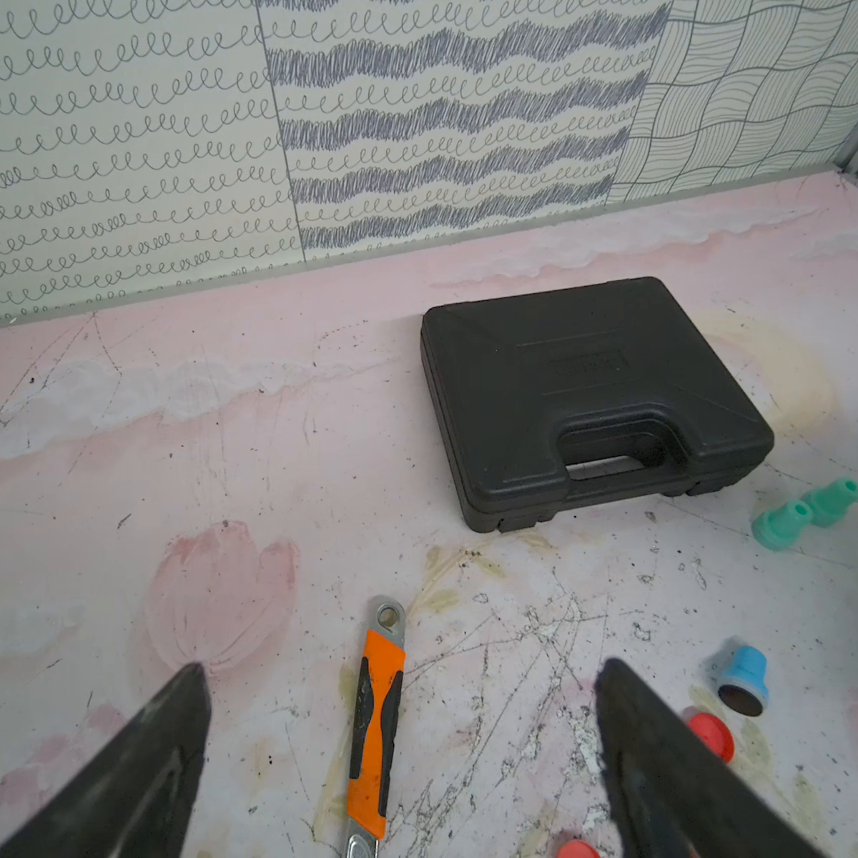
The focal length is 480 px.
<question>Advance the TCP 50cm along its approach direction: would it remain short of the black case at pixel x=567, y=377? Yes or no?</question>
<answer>no</answer>
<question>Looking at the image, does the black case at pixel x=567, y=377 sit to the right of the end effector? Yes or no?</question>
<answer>yes</answer>
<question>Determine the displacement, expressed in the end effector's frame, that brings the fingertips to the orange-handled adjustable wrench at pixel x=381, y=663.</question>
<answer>Move the gripper 1.4cm to the left, 18.6cm down and 14.9cm forward.</answer>
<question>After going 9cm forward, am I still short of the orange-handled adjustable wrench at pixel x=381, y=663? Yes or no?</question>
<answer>yes</answer>
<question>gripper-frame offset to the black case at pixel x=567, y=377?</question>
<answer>In the end effector's own frame, reaching the black case at pixel x=567, y=377 takes a move of 12.9cm to the right, 5.7cm down and 29.0cm forward.</answer>
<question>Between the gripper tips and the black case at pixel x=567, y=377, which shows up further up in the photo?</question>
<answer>In the photo, the black case at pixel x=567, y=377 appears further up.</answer>
